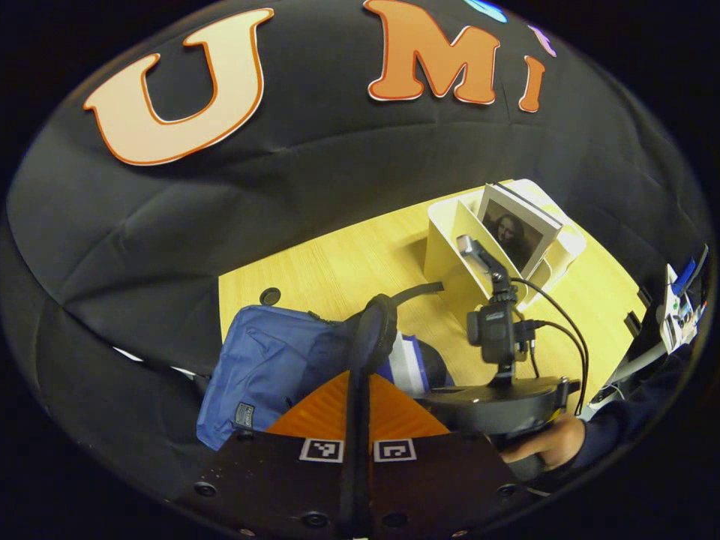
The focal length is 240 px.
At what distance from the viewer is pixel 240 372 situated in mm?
323

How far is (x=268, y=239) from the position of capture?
1.921 ft

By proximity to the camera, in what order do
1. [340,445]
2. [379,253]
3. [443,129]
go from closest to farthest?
[340,445] → [443,129] → [379,253]

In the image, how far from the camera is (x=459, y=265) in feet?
1.308

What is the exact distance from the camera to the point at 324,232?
66.2 cm

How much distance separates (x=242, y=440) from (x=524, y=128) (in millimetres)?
904

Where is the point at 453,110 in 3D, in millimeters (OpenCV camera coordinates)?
(218, -417, 404)

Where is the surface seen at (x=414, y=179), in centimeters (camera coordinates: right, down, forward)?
(14.7, -27.5, 59.0)

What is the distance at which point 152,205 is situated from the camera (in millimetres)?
322

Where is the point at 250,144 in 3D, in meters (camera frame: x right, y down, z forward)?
(-0.188, -0.250, 0.332)

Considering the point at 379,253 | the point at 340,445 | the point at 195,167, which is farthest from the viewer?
the point at 379,253

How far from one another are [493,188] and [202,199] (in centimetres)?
57.0

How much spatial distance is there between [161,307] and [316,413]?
2.117 feet

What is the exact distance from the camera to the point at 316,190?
0.500 meters

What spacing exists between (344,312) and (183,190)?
0.455m

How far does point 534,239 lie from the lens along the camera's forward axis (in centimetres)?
33.7

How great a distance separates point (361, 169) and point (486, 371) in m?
0.556

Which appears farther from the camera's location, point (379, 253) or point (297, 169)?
point (379, 253)

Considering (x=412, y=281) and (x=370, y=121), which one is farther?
(x=412, y=281)

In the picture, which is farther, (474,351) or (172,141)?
(474,351)

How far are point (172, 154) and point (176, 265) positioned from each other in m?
0.331

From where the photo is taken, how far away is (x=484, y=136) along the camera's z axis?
0.511 m

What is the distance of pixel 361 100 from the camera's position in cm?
32.6
